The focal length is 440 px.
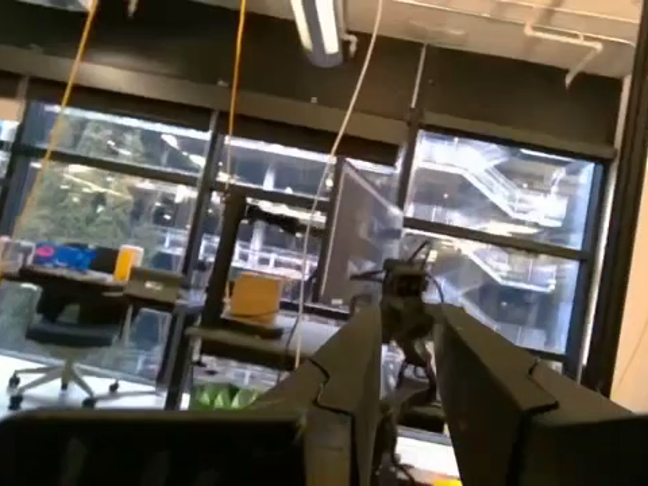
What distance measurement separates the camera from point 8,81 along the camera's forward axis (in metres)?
3.685

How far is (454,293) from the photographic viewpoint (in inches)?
134.01

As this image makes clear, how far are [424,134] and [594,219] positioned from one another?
1518 millimetres

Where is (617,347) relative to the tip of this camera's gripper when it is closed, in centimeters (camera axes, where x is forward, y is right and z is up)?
(60.3, 49.0, -16.2)

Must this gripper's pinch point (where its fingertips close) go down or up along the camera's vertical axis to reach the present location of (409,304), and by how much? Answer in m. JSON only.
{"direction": "down", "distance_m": 0.077}

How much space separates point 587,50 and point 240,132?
8.774ft

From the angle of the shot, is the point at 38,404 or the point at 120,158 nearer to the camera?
the point at 38,404

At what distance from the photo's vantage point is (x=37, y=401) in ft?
9.410

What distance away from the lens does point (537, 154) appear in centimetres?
334.0

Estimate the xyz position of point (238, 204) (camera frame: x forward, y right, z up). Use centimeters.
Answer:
(139.0, -26.3, 11.9)

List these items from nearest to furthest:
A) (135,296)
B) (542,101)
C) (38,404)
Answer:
(135,296) → (38,404) → (542,101)

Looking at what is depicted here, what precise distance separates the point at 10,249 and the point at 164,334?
147.6 centimetres

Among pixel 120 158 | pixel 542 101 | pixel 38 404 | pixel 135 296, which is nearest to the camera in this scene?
pixel 135 296

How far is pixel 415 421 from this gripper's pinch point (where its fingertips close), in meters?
1.090

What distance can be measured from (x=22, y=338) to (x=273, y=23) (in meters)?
3.063

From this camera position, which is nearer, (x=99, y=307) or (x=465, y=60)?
(x=99, y=307)

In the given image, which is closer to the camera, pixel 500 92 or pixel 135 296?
pixel 135 296

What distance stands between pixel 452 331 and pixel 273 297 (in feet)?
4.286

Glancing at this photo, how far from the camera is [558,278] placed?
331.8cm

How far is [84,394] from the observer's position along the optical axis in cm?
302.2

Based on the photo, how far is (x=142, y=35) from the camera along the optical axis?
3597 millimetres

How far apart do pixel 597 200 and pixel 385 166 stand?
67.70 inches

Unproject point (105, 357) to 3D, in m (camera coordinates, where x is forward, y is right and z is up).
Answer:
(3.402, -1.623, -0.855)

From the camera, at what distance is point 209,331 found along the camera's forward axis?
1216mm

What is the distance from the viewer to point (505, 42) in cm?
317.2

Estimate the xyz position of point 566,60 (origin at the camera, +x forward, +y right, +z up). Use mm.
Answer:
(3160, 1840, 1394)

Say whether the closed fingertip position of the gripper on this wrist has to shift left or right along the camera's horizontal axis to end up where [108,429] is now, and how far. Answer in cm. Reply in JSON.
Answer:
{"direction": "left", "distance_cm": 3.7}
